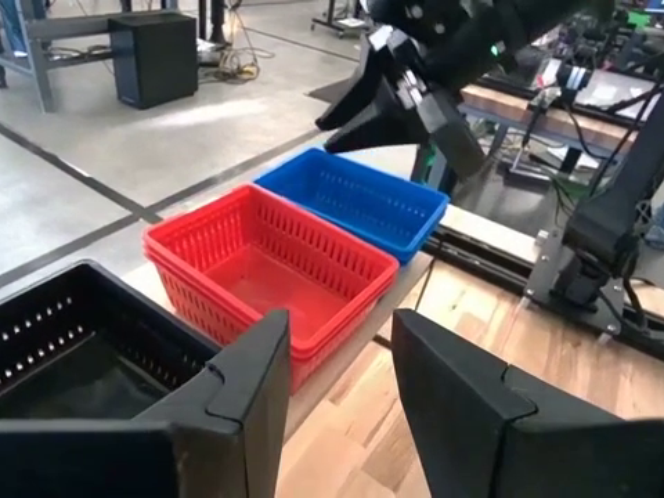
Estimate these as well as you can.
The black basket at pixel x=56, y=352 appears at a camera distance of 11.3 in.
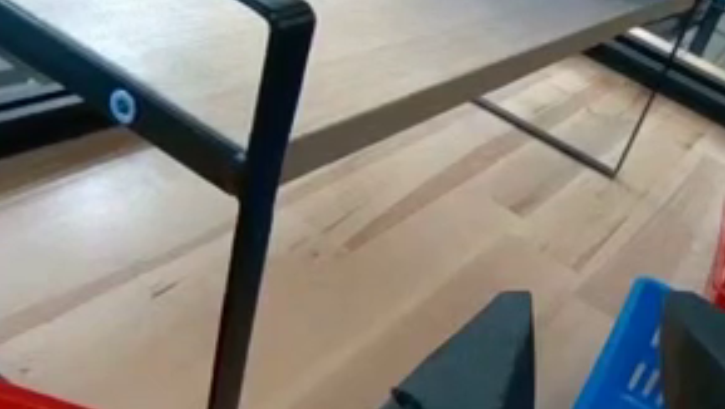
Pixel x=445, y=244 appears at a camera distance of 17.1 in.
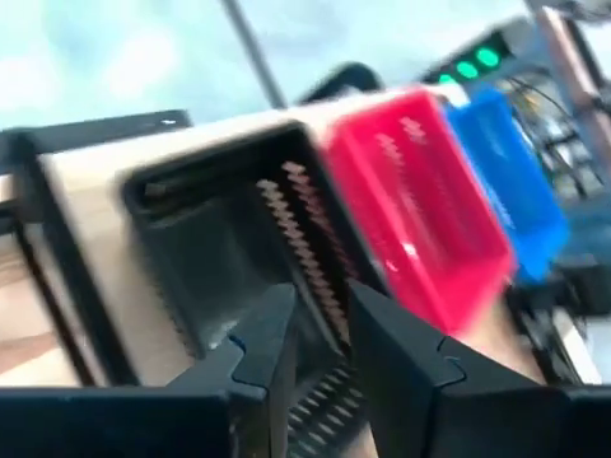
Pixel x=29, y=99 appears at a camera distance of 42.3 in.
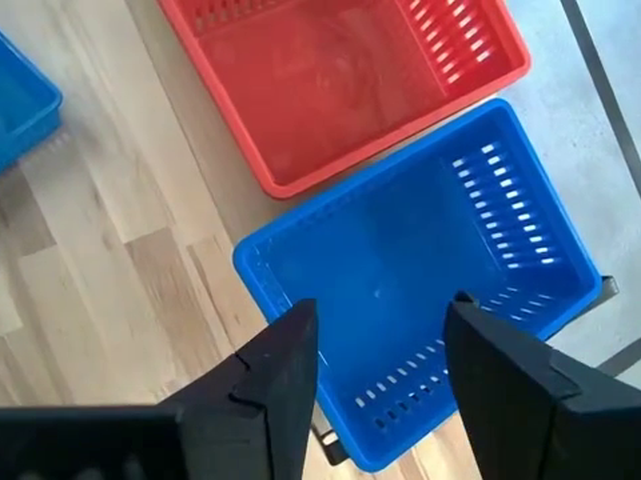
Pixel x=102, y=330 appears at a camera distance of 13.9 in.
